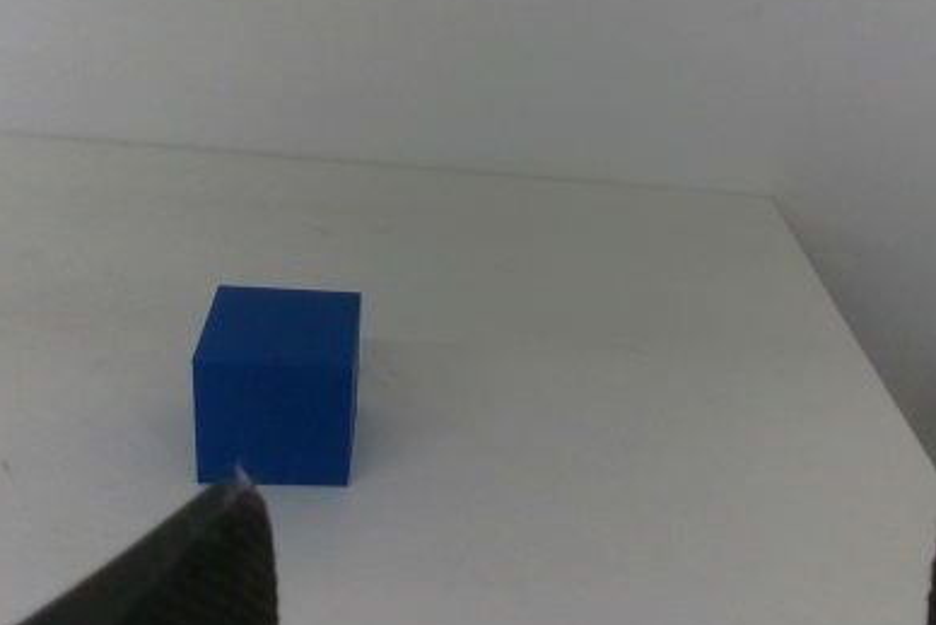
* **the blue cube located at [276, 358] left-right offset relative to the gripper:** 10 centimeters left
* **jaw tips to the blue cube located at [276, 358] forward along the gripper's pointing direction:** 23 centimeters
